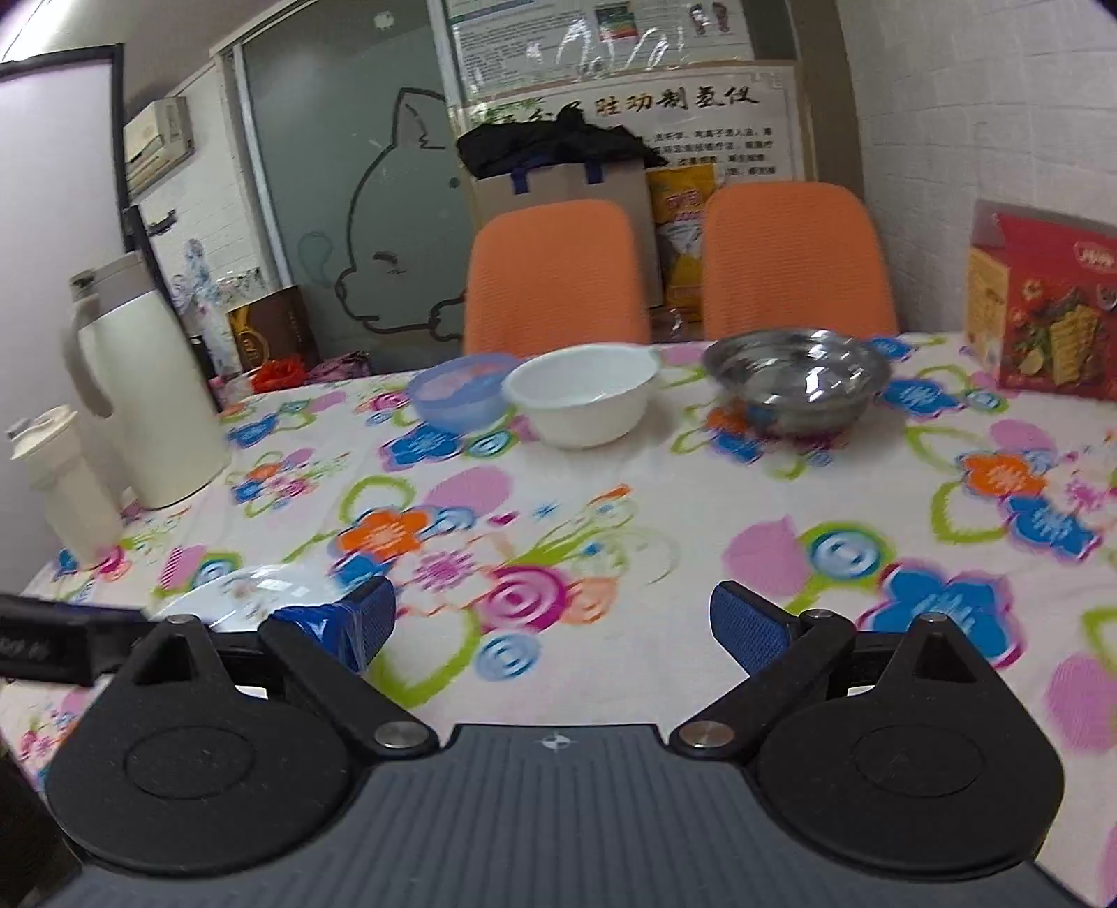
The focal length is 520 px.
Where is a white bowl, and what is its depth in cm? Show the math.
Position in the image: (599, 411)
Endpoints: (518, 408), (652, 383)
Apparent size = sqrt((652 - 518)^2 + (408 - 383)^2) = 136 px
True size ≈ 9.2 cm
Distance = focal length * true size / apparent size = 520 * 9.2 / 136 = 35.2 cm
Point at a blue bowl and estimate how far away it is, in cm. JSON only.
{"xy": [475, 401], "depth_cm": 39.6}
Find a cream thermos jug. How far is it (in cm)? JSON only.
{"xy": [126, 351], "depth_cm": 35.1}
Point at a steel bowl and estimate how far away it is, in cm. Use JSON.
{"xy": [796, 383], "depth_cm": 36.9}
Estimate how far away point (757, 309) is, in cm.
85.4
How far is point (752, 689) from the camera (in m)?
0.065
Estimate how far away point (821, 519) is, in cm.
26.2
